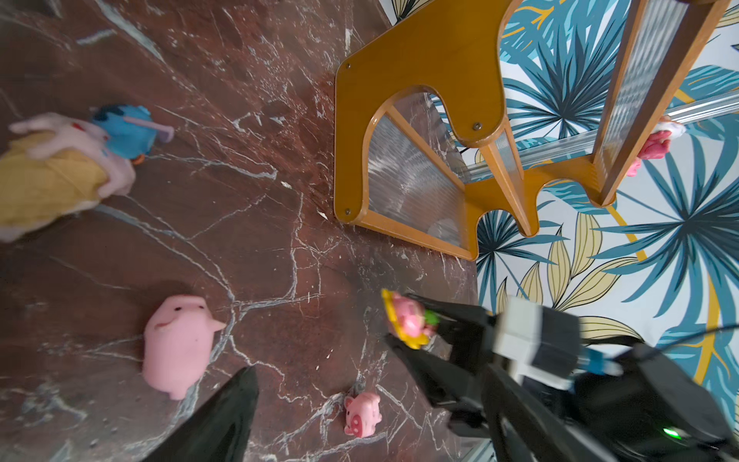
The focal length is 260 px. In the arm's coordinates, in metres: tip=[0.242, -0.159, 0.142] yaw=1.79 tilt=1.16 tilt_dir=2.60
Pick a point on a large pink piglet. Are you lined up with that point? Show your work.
Large pink piglet: at (176, 343)
Where the gripper would land if it went straight down: (212, 349)
Error right in the image ≈ -0.020 m
Error up in the image ≈ 0.006 m
Image right, in the arm's axes = (cos(yaw), sin(yaw)) = (cos(1.79), sin(1.79)) = (-0.217, 0.976)
Image up, in the arm's axes = (-sin(yaw), cos(yaw)) = (-0.976, -0.217)
Move = error right × image right + error up × image up = -0.020 × (-0.217, 0.976) + 0.006 × (-0.976, -0.217) = (-0.002, -0.021) m
Goal = tip + move = (0.242, -0.159) + (-0.002, -0.021) = (0.240, -0.180) m
Distance to move = √((-0.002)² + (-0.021)²) = 0.021 m
Lined up (within 0.02 m)? 0.021 ≥ 0.02, so no
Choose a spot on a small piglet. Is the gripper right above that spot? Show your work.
Small piglet: at (362, 414)
Where the gripper would land if it went straight down: (212, 349)
Error right in the image ≈ 0.141 m
Error up in the image ≈ -0.070 m
Image right, in the arm's axes = (cos(yaw), sin(yaw)) = (cos(1.79), sin(1.79)) = (-0.217, 0.976)
Image up, in the arm's axes = (-sin(yaw), cos(yaw)) = (-0.976, -0.217)
Move = error right × image right + error up × image up = 0.141 × (-0.217, 0.976) + (-0.070) × (-0.976, -0.217) = (0.038, 0.153) m
Goal = tip + move = (0.242, -0.159) + (0.038, 0.153) = (0.280, -0.006) m
Distance to move = √(0.038² + 0.153²) = 0.158 m
Lined up (within 0.02 m)? 0.158 ≥ 0.02, so no
